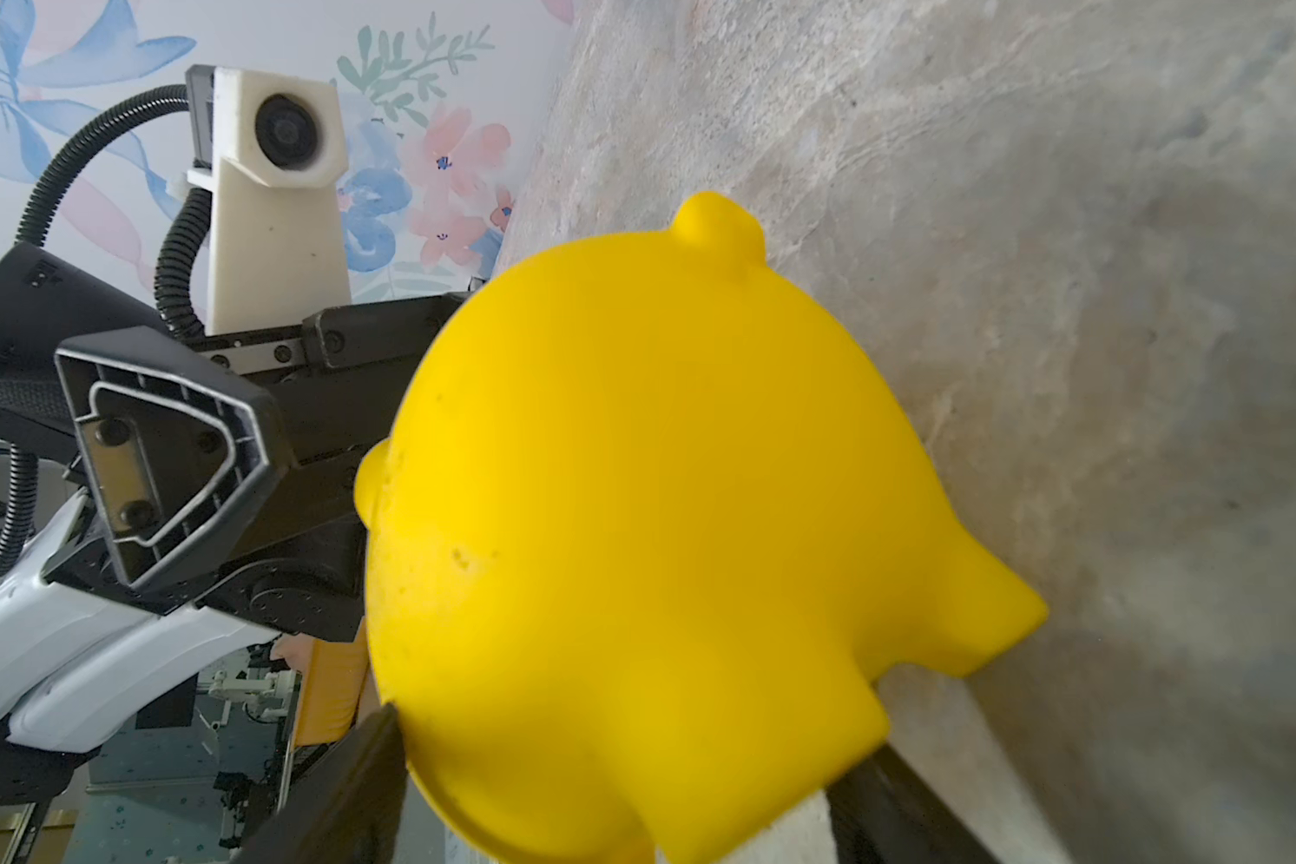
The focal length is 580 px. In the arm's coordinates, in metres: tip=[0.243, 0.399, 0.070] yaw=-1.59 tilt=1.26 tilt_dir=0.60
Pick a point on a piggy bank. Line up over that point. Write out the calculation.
Piggy bank: at (615, 372)
Where the gripper would land: (626, 746)
Gap right in the image ~ 0.027 m
Gap up in the image ~ 0.047 m
Image right, in the arm's axes = (cos(yaw), sin(yaw)) = (cos(-1.59), sin(-1.59)) = (-0.019, -1.000)
Image up, in the arm's axes = (-sin(yaw), cos(yaw)) = (1.000, -0.019)
Move = gap right * image right + gap up * image up = 0.027 * (-0.019, -1.000) + 0.047 * (1.000, -0.019) = (0.046, -0.028) m
Target = tip + move = (0.243, 0.399) + (0.046, -0.028) = (0.289, 0.371) m
Length of the move = sqrt(0.046**2 + (-0.028)**2) = 0.054 m
Lined up already (within 0.02 m)? 0.054 >= 0.02, so no
